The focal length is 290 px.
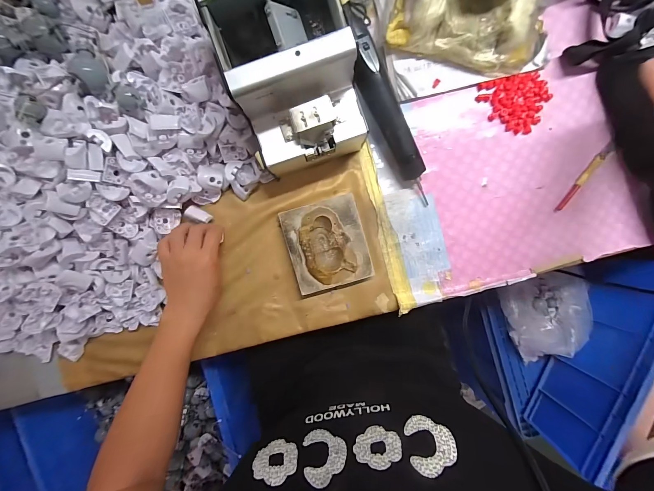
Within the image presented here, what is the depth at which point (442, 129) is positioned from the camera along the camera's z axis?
41.0cm

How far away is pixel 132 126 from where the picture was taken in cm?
35.3

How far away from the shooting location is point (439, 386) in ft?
0.855

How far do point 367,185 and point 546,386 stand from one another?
2.689 feet

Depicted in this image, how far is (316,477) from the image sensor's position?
207 mm

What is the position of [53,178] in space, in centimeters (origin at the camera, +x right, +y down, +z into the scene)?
(-31.8, -7.7, 34.2)

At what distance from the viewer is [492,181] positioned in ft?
1.348

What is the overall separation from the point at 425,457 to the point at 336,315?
9.16 inches

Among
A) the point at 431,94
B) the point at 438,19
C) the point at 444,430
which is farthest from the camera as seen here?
the point at 431,94

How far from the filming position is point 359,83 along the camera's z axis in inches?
14.25

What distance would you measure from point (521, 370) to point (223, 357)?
0.803m

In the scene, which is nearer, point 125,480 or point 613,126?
point 125,480

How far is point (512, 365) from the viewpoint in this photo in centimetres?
82.9

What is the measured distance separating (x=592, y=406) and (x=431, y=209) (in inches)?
28.37

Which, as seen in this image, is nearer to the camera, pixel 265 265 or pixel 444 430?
pixel 444 430

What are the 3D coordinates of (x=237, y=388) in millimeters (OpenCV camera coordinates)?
(-215, 343, 708)

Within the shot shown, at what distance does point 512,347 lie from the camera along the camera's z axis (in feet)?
2.700

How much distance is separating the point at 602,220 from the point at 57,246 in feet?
2.367

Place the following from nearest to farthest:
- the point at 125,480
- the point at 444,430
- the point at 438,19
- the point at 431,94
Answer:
the point at 444,430
the point at 125,480
the point at 438,19
the point at 431,94

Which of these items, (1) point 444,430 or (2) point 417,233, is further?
(2) point 417,233

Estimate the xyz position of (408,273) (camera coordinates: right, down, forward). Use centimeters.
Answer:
(11.6, 4.0, 41.8)

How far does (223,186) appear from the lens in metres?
0.398

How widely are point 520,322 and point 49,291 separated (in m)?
0.913
